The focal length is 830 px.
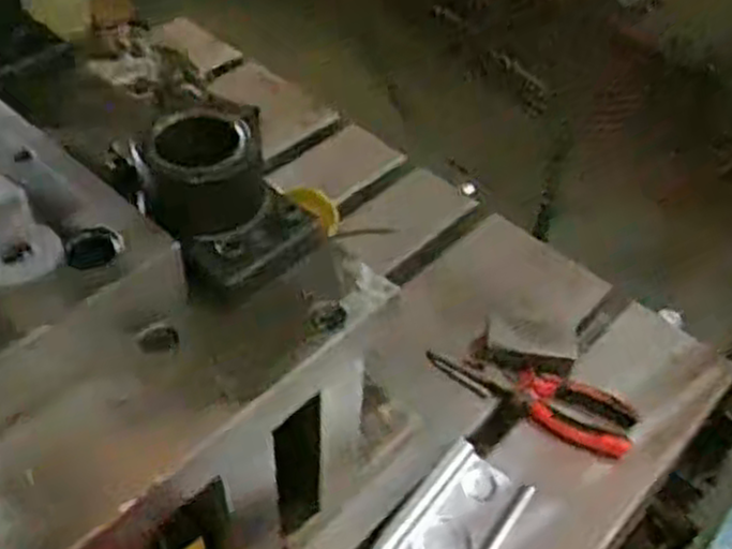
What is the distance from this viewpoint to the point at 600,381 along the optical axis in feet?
2.69

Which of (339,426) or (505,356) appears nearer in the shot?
(339,426)

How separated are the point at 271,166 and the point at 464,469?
0.44m

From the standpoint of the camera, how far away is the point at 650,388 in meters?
0.82

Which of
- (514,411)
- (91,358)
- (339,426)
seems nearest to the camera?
(91,358)

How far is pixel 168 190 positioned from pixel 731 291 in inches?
34.78

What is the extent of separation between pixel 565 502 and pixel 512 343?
0.510 ft

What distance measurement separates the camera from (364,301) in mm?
507

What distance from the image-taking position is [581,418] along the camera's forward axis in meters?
0.75

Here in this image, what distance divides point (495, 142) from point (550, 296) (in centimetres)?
94.8

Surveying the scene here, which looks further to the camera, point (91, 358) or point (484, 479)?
point (484, 479)

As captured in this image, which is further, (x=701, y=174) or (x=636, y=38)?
(x=636, y=38)

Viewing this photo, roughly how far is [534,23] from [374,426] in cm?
105.9

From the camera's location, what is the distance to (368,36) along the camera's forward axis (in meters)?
1.74

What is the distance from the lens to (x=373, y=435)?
27.16 inches

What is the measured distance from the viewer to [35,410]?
43.0cm

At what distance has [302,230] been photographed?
0.50 metres

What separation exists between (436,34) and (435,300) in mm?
1013

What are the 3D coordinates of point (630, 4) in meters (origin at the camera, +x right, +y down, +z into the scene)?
(0.415, -0.423, 1.287)

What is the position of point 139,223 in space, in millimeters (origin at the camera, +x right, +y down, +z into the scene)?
(-127, -29, 475)

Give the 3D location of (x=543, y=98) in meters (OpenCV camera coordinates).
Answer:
(0.336, -0.333, 1.560)

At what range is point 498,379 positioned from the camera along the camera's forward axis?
30.55 inches

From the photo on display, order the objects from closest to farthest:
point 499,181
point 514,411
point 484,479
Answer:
point 484,479 < point 514,411 < point 499,181
